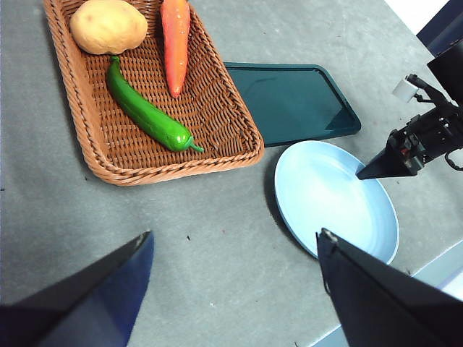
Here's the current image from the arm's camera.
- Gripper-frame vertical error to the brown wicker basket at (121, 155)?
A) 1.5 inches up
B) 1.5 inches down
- B) 1.5 inches down
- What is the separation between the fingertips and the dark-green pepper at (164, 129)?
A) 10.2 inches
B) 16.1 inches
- A) 10.2 inches
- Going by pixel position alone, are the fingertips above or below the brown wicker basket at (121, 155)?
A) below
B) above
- A) below
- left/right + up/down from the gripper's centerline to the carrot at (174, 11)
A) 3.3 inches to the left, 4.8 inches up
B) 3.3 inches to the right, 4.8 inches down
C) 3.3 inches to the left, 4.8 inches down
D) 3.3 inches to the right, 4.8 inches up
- A) 3.3 inches to the left, 4.8 inches up
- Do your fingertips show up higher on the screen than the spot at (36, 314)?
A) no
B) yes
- B) yes
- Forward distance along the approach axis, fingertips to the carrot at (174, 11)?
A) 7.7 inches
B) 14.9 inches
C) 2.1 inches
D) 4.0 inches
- B) 14.9 inches
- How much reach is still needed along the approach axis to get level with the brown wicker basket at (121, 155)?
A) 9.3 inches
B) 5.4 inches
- A) 9.3 inches
